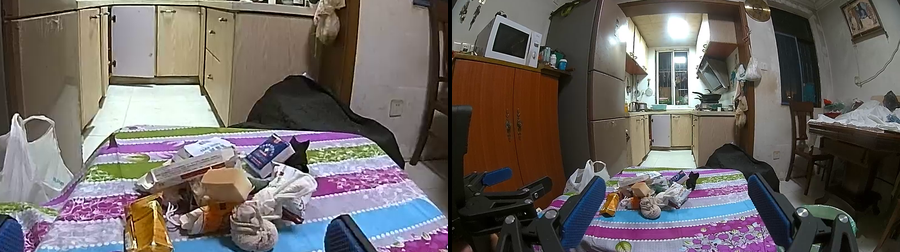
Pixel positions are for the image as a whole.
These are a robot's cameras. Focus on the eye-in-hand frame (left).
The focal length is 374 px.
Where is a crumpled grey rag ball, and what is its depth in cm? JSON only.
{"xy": [254, 232], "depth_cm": 41.9}
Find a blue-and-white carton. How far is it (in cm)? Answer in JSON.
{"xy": [269, 153], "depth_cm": 61.6}
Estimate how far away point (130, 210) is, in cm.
47.0
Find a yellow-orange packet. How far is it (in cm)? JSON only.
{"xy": [148, 235], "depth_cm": 42.2}
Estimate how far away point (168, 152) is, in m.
0.709
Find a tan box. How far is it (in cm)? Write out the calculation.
Position in the image: (227, 183)
Edges: (201, 185), (251, 185)
Size in the image = 251 − 201 = 50 px
Physical size ≈ 6.1 cm
Distance from the camera = focal length × physical size / size in the image = 374 × 6.1 / 50 = 45.6 cm
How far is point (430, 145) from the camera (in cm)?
184.3
